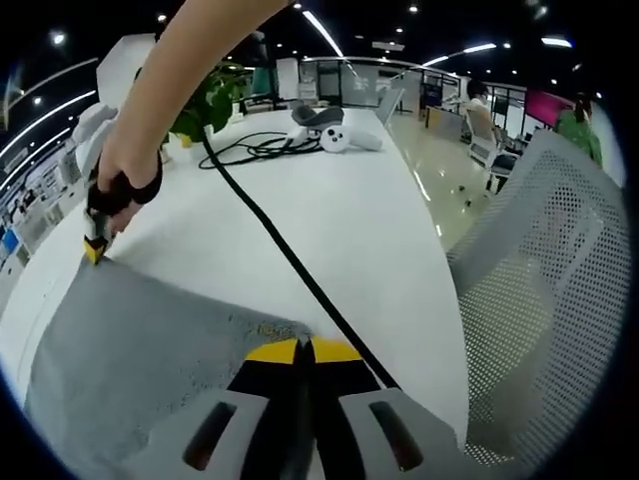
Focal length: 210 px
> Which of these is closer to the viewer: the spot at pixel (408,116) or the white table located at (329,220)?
the white table located at (329,220)
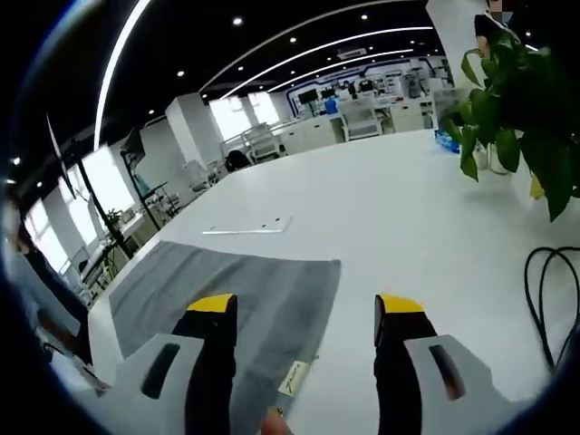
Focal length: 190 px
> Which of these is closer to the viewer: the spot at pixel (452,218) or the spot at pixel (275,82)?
the spot at pixel (452,218)
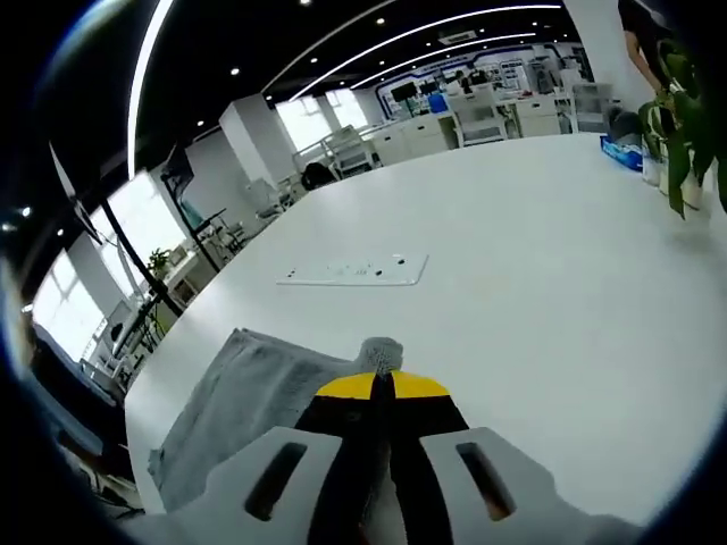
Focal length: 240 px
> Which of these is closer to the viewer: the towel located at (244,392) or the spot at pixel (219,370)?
the towel located at (244,392)
